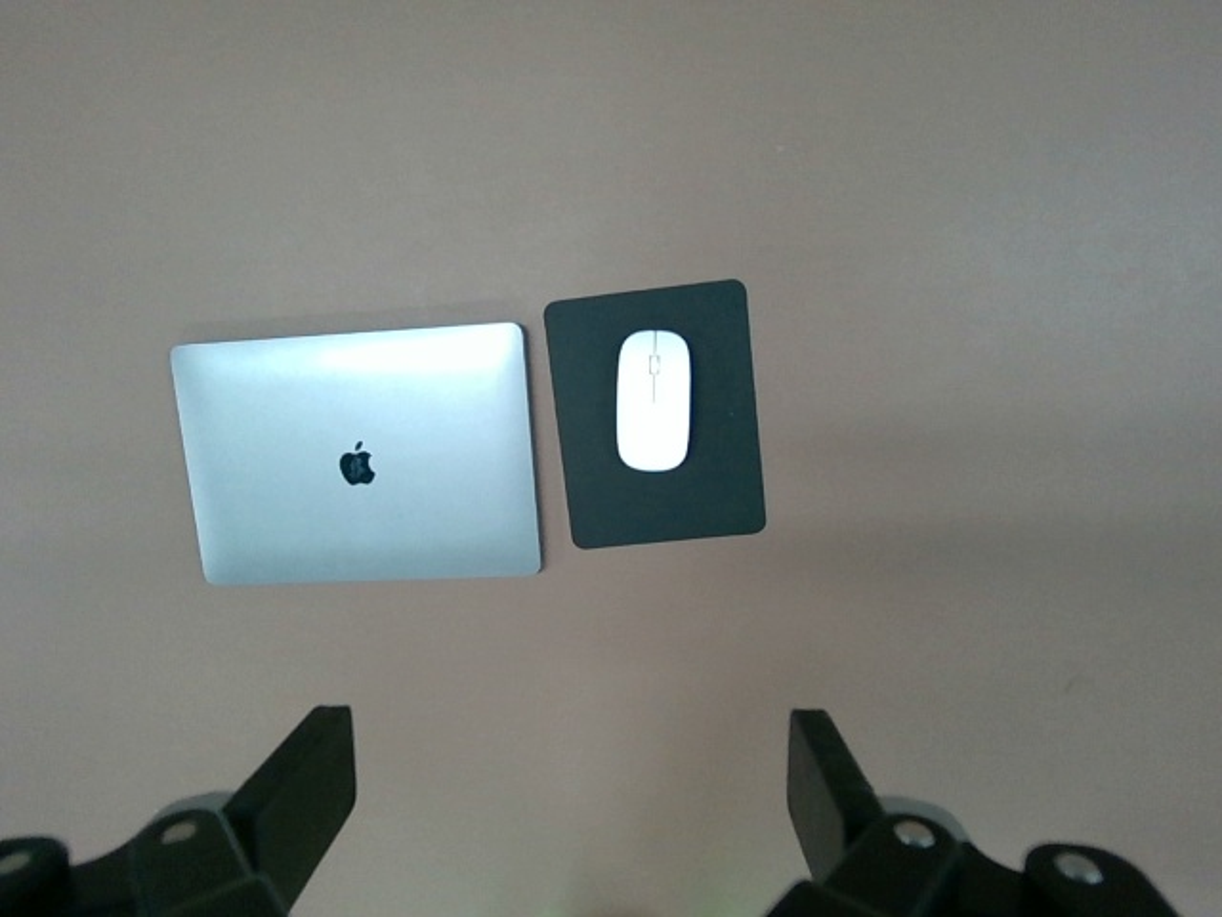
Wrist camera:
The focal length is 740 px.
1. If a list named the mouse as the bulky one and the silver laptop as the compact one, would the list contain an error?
Yes.
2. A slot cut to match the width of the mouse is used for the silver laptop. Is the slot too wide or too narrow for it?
Too narrow.
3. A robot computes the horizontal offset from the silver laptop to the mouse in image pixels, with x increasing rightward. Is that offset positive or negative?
Positive.
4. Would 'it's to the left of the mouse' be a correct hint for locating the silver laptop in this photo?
Yes.
